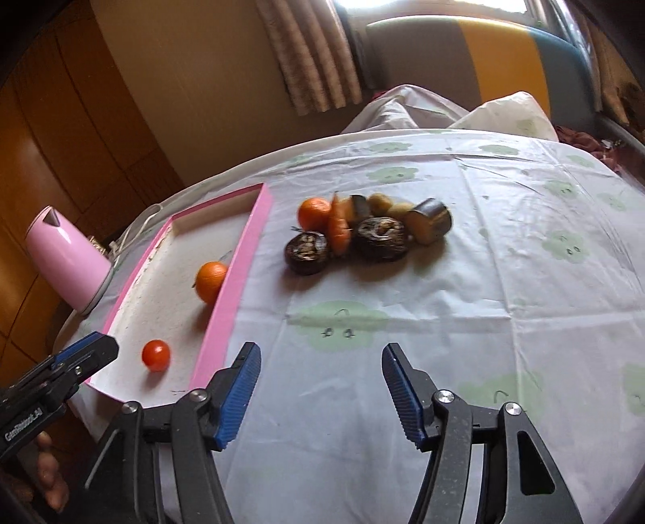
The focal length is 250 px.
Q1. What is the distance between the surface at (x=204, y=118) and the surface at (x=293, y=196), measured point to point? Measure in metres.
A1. 1.338 metres

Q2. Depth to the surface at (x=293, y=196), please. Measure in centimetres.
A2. The surface at (x=293, y=196) sits about 32.2 centimetres away.

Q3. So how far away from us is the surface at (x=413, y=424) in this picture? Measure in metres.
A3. Estimated at 0.067 metres.

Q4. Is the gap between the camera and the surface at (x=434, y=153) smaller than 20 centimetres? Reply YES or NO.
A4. NO

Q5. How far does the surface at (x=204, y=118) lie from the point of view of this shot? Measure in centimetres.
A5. About 112.0 centimetres from the camera.

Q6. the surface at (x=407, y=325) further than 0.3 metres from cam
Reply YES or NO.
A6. NO

